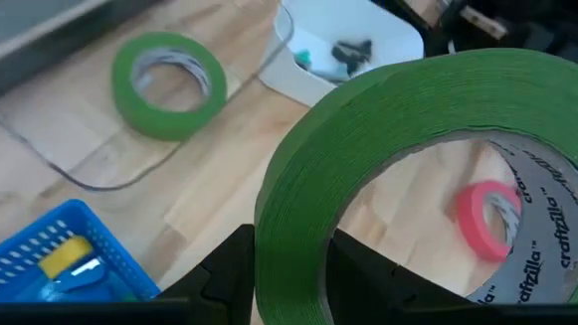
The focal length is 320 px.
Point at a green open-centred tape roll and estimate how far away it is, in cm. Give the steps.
Pixel: (158, 48)
Edges: (112, 86), (226, 86)
Size in pixels = 226 - 112 = 114 px
Actual size: about 11.6 cm
Distance = focal length * actual size / size in pixels = 320 * 11.6 / 114 = 32.6 cm
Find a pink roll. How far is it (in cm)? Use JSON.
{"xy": [488, 244], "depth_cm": 43.1}
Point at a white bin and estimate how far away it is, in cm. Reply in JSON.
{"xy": [331, 21], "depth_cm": 44.1}
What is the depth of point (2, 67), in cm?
29.8
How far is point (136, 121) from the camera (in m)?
0.322
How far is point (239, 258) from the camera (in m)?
0.078
